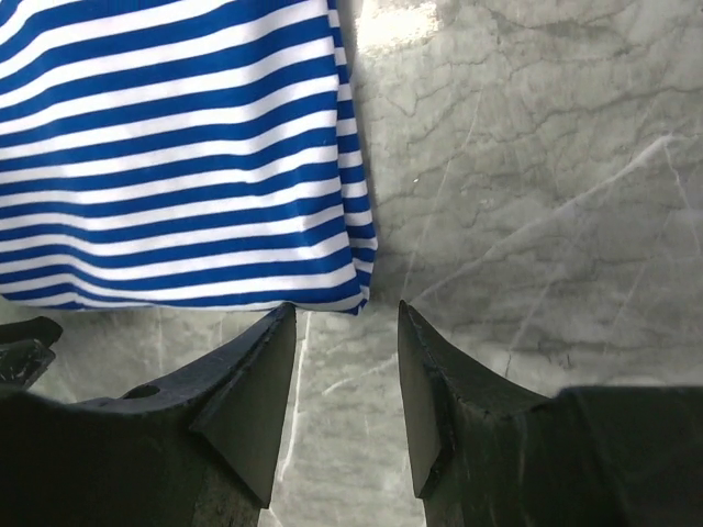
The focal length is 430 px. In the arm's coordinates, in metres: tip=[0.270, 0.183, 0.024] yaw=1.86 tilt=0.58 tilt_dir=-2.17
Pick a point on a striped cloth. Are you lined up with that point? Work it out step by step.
Striped cloth: pixel (181, 170)
Where the gripper would land: (344, 314)
Gap right in the picture ≈ -0.049 m
Gap up in the picture ≈ 0.048 m
Picture right, in the arm's axes = (cos(yaw), sin(yaw)) = (cos(1.86), sin(1.86)) = (-0.285, 0.958)
Picture up, in the arm's axes = (-sin(yaw), cos(yaw)) = (-0.958, -0.285)
Move = gap right · picture right + gap up · picture up = -0.049 · (-0.285, 0.958) + 0.048 · (-0.958, -0.285) = (-0.032, -0.061) m
Target = tip + move = (0.270, 0.183) + (-0.032, -0.061) = (0.238, 0.122) m
Length of the move = √((-0.032)² + (-0.061)²) = 0.069 m
Lined up (within 0.02 m)? 0.069 ≥ 0.02, so no
